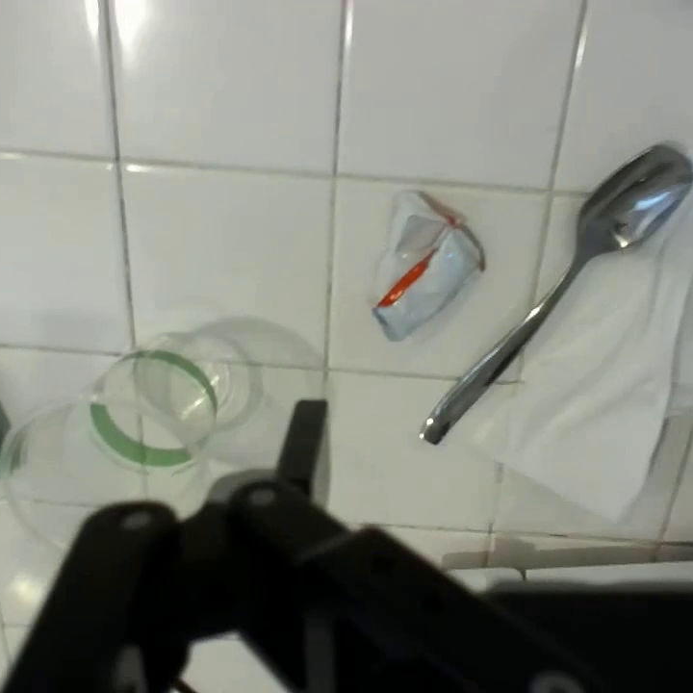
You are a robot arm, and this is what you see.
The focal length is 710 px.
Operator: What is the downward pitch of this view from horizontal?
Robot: 64 degrees.
